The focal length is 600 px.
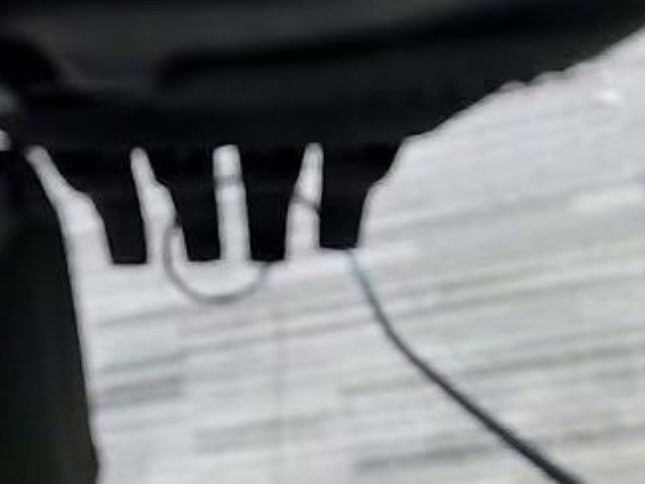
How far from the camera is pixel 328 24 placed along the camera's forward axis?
61mm

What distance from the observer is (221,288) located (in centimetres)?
66.7

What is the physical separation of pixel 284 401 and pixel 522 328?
25.6cm

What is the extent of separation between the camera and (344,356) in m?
0.635

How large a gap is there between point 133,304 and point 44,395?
2.032 feet

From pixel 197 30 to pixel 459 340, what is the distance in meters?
0.608

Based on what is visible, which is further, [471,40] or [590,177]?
[590,177]

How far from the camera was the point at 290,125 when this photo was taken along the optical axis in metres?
0.075

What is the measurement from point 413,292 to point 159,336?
0.285 metres

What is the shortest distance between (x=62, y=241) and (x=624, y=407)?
25.32 inches

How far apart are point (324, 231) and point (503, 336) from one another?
53.4 cm

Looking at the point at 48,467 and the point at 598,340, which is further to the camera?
the point at 598,340

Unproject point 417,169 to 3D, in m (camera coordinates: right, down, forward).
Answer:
(0.105, -0.081, 0.688)

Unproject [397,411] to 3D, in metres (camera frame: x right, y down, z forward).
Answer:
(0.076, 0.173, 0.617)

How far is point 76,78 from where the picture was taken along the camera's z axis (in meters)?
0.062

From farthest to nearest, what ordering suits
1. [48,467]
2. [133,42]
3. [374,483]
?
[374,483], [48,467], [133,42]

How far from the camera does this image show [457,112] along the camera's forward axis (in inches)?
3.11

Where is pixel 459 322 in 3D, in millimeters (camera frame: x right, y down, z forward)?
(141, 84, 640)

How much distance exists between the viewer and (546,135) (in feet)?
2.265

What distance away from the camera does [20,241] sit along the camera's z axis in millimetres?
76

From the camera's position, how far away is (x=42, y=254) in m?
0.081

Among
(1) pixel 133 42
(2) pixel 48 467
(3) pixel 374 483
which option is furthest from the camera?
(3) pixel 374 483

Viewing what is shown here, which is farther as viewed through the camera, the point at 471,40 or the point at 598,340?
the point at 598,340
